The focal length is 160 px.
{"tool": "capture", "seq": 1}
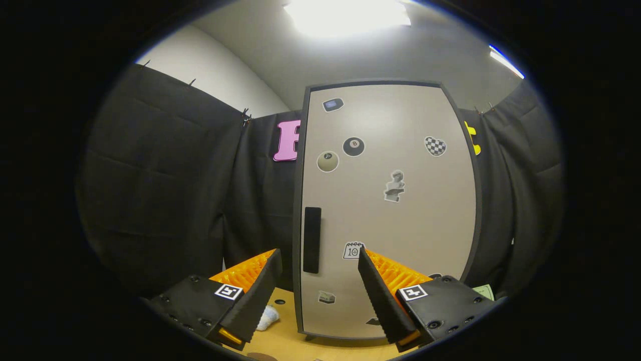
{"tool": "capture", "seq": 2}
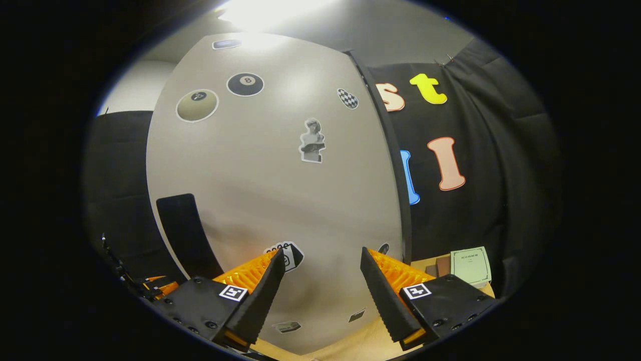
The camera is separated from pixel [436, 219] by 24.4 in.
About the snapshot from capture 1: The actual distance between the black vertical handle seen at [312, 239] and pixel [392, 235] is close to 5.7 in.
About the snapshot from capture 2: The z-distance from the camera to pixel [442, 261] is 18.2 in.
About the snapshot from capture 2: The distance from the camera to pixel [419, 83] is 23.6 in.
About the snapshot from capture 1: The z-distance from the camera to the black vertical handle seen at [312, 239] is 10.7 in.
